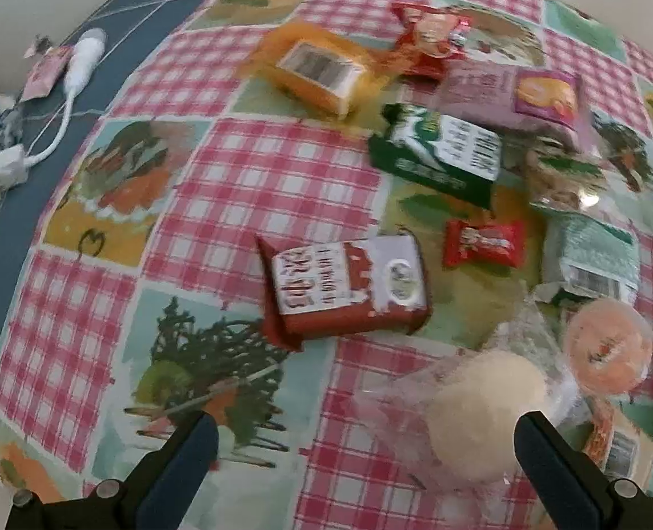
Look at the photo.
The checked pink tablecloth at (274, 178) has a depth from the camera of 20.5 centimetres.
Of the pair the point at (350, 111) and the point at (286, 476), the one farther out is the point at (350, 111).
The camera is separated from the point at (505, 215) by 18.8 centimetres.
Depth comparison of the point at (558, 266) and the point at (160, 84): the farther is the point at (160, 84).
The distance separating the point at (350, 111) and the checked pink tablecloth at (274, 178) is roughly 6.2 centimetres.
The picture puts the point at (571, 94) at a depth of 15.4 centimetres.
